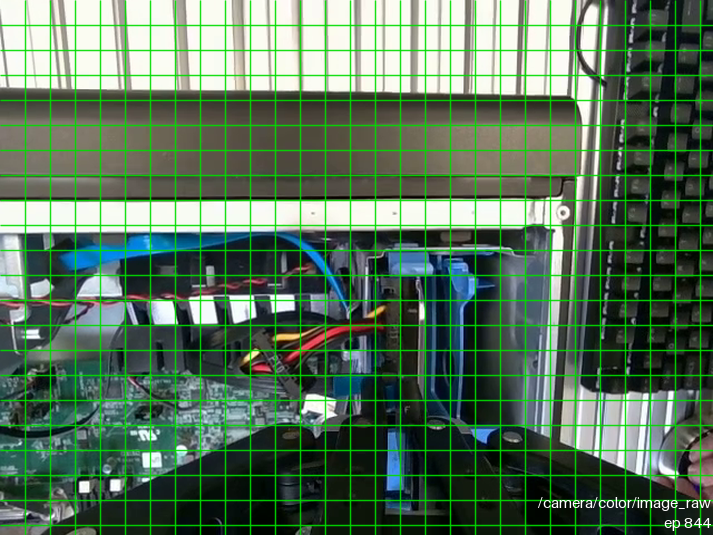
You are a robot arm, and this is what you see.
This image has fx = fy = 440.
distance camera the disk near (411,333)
roughly 7.1 inches
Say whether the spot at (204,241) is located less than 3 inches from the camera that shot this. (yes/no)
no
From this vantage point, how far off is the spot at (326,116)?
roughly 5.9 inches
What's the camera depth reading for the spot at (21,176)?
roughly 5.6 inches
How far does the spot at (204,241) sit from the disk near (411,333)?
roughly 3.5 inches
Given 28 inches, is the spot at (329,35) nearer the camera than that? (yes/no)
yes
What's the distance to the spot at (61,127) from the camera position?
roughly 5.6 inches
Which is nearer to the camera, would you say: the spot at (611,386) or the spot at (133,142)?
the spot at (133,142)
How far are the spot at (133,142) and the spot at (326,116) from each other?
roughly 2.6 inches
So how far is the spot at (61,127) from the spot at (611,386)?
roughly 14.2 inches
